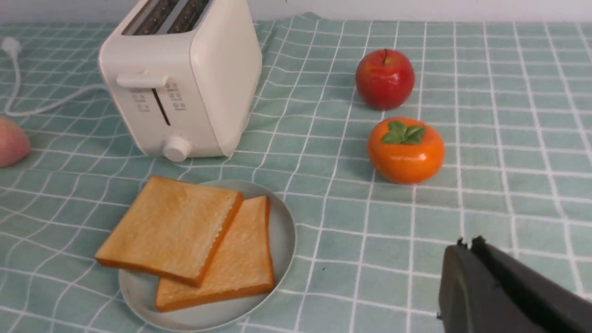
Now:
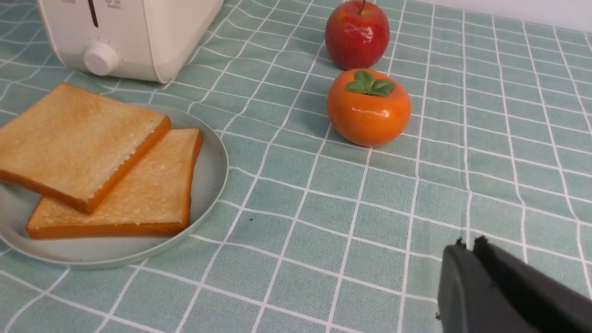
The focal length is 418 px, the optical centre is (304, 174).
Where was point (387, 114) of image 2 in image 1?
[423, 157]
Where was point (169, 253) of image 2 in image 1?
[264, 309]
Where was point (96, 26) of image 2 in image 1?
[169, 124]
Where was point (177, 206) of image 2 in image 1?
[263, 269]
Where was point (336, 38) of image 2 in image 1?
[366, 88]
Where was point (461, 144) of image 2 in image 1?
[499, 166]
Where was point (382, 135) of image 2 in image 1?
[422, 175]
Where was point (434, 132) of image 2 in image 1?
[472, 159]
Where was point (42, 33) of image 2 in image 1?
[122, 126]
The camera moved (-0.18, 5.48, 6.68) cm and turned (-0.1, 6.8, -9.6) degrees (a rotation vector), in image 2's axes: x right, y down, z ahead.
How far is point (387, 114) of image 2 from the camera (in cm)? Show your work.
Same point in image 1: (423, 157)
Lens distortion: small
With the camera's turn undone = (423, 157) rotated by (0.1, -6.8, 9.6) degrees = (372, 172)
Disparity in y = 172 - 114 = 58 px
Pixels from centre = 172 - 174 = -2 px
Depth = (focal length * move down - pixels from centre * move ahead) / disparity = (418 * 5.48 - (-2) * 6.68) / 58 = (2290.64 - (-13.36)) / 58 = 2304 / 58 = 39.7 cm
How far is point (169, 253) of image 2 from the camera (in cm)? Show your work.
Same point in image 1: (264, 309)
Lens distortion: small
With the camera's turn undone = (264, 309) rotated by (0.1, -6.8, 9.6) degrees = (191, 298)
Disparity in y = 298 - 253 = 45 px
Pixels from centre = 298 - 174 = 124 px
Depth = (focal length * move down - pixels from centre * move ahead) / disparity = (418 * 5.48 - 124 * 6.68) / 45 = (2290.64 - 828.32) / 45 = 1462.32 / 45 = 32.5 cm
